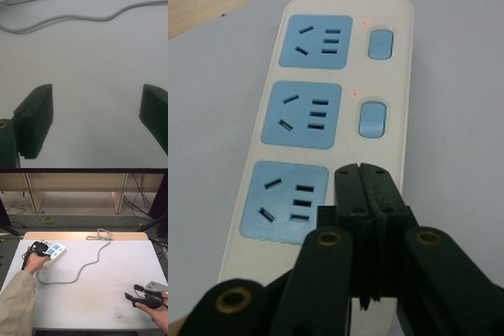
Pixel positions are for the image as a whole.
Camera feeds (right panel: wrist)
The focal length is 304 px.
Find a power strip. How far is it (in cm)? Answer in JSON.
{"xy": [318, 132], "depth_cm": 13.8}
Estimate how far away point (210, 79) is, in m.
0.193
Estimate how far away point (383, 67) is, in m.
0.146
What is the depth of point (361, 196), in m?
0.087
